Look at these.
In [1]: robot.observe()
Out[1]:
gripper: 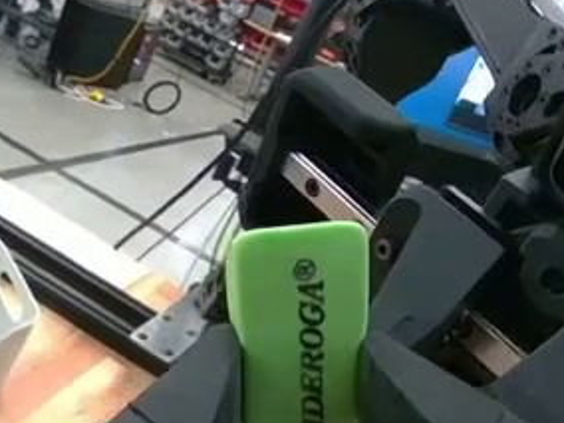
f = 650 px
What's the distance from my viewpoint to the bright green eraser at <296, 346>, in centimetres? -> 9.9 centimeters
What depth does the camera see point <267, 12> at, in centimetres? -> 501.5 centimeters
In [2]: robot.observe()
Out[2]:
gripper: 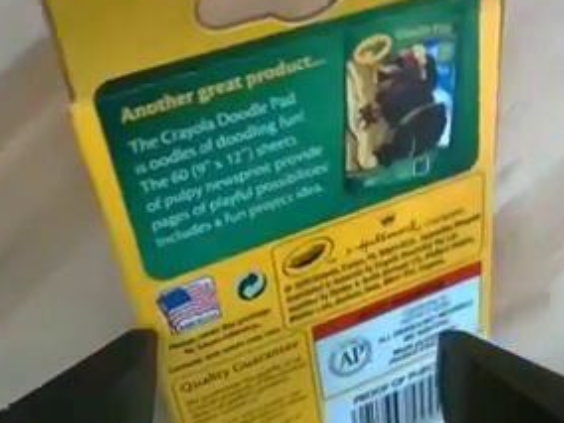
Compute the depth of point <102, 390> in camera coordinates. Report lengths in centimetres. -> 7.8 centimeters
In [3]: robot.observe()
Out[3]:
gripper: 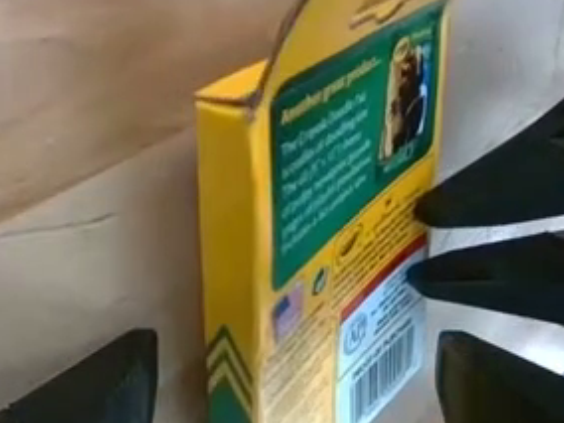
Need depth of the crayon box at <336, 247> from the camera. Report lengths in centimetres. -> 11.9 centimeters
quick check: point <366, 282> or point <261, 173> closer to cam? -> point <261, 173>
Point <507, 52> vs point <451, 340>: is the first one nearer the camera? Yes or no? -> no
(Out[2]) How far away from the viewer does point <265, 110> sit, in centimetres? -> 9.6 centimeters
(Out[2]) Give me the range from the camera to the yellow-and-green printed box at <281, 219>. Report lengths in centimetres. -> 10.5 centimeters
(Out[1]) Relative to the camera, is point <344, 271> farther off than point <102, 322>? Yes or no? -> no
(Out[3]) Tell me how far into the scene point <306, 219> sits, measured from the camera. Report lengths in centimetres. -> 10.8 centimeters
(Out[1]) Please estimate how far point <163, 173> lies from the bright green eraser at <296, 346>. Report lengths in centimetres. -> 352.9 centimeters
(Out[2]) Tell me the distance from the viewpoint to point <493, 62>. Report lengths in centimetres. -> 11.1 centimeters
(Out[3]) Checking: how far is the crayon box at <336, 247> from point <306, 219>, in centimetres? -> 1.4 centimeters
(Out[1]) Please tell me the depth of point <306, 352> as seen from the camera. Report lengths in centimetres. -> 10.0 centimeters
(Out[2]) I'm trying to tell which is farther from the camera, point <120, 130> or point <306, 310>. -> point <306, 310>
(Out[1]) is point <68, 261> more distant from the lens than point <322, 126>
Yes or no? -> yes
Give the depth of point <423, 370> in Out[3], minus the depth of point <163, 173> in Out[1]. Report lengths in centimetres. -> -335.8 centimeters
